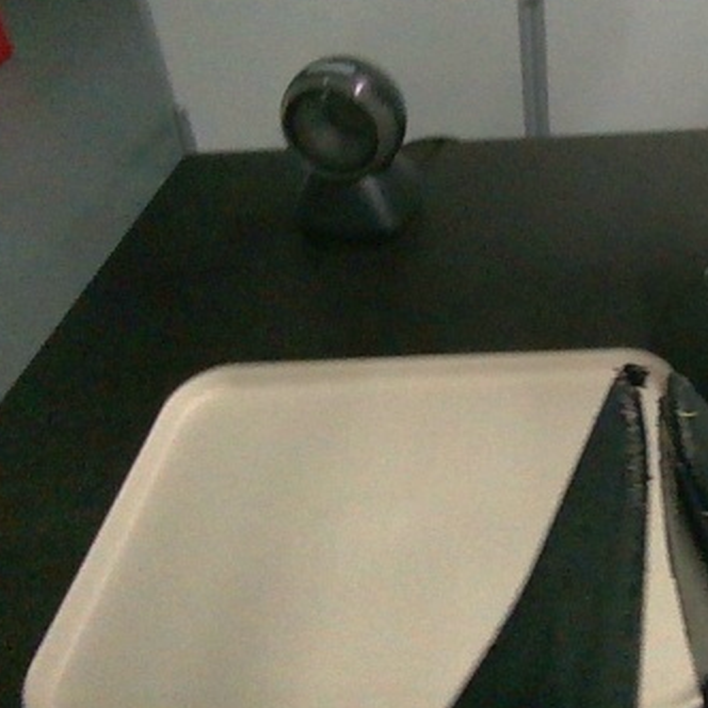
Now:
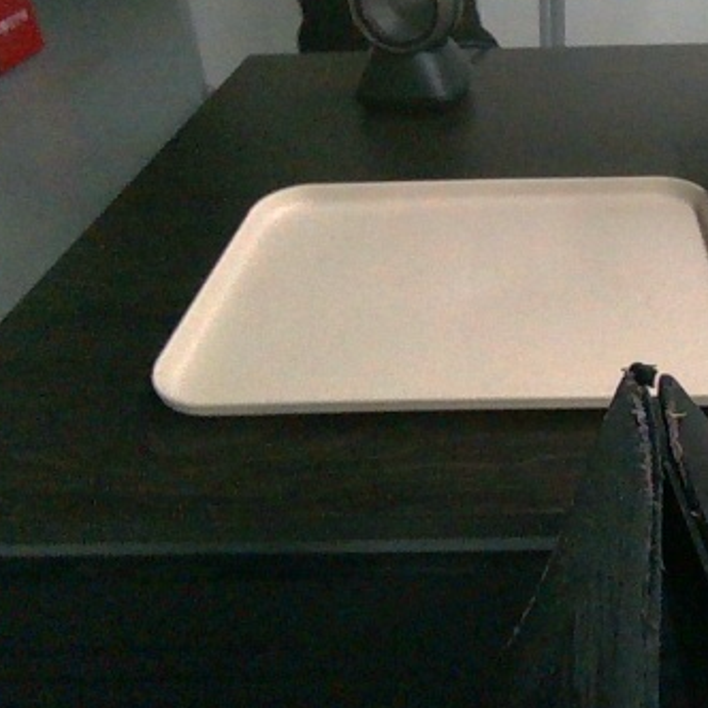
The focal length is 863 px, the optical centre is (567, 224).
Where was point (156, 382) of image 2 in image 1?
[28, 700]
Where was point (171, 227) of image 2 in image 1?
[77, 420]
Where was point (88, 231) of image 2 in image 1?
out of view
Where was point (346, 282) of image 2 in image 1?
[263, 512]
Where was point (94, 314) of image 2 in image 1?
out of view
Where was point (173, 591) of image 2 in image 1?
out of view
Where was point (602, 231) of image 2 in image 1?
[554, 428]
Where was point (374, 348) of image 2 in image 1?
[286, 621]
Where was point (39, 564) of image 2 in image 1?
out of view
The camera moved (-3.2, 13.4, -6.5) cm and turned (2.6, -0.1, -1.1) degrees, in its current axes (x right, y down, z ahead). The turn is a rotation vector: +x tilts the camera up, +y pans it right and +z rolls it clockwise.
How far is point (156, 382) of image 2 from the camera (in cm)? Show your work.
Match in image 1: (28, 700)
Lens distortion: small
Without the rotation = (28, 700) rotated by (-2.6, 0.1, 1.1) degrees = (6, 741)
Disparity in y = 741 − 382 = 359 px
Pixels from centre = 741 − 224 = 517 px
Depth = (focal length × move down − pixels from centre × move ahead) / disparity = (863 × 13.4 − 517 × (-6.5)) / 359 = (11564.2 − (-3360.5)) / 359 = 14924.7 / 359 = 41.6 cm
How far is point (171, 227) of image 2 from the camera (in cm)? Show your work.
Match in image 1: (77, 420)
Lens distortion: small
Without the rotation = (77, 420) rotated by (-2.6, 0.1, 1.1) degrees = (69, 452)
Disparity in y = 452 − 227 = 225 px
Pixels from centre = 452 − 224 = 228 px
Depth = (focal length × move down − pixels from centre × move ahead) / disparity = (863 × 13.4 − 228 × (-6.5)) / 225 = (11564.2 − (-1482)) / 225 = 13046.2 / 225 = 58.0 cm
